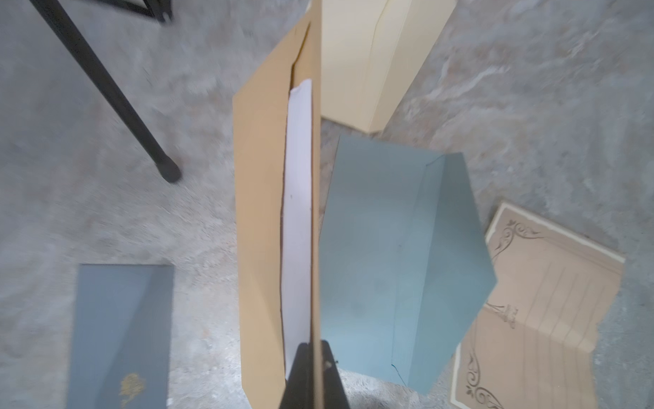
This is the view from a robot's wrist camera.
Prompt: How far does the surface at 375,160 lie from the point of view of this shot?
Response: 27 centimeters

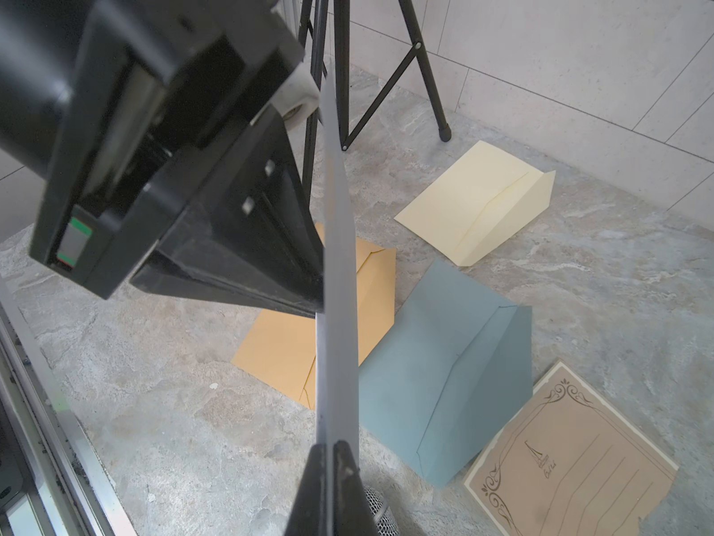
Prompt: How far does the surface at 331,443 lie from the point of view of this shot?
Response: 9 centimeters

